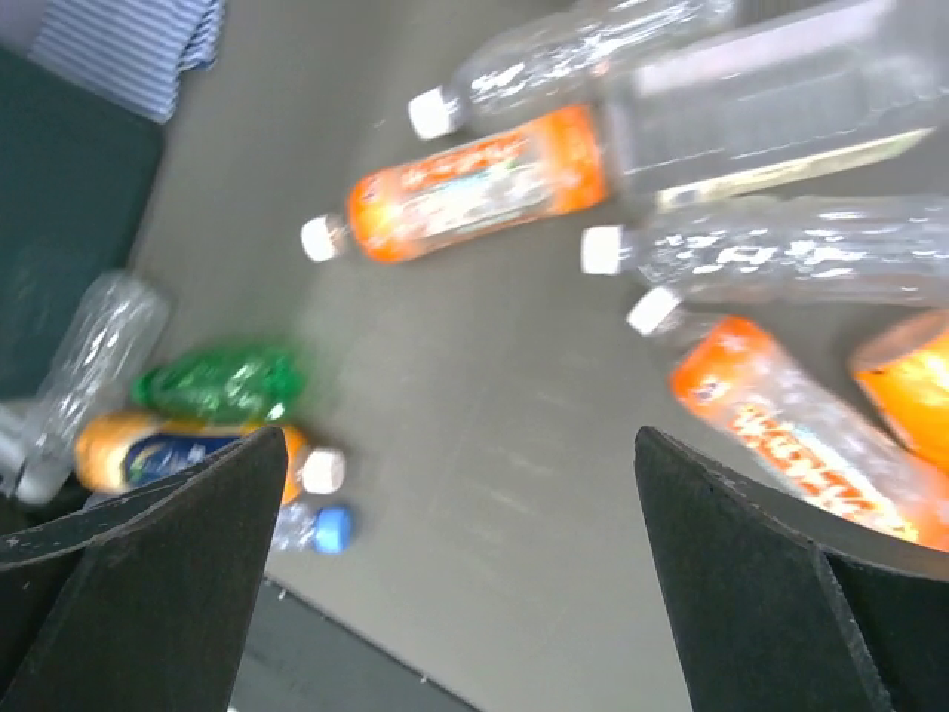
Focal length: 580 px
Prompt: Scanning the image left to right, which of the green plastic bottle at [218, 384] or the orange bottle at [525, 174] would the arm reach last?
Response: The orange bottle

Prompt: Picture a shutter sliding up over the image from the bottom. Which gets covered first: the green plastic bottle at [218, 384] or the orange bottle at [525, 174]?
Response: The green plastic bottle

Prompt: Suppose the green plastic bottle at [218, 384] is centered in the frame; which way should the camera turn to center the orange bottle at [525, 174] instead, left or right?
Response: Right

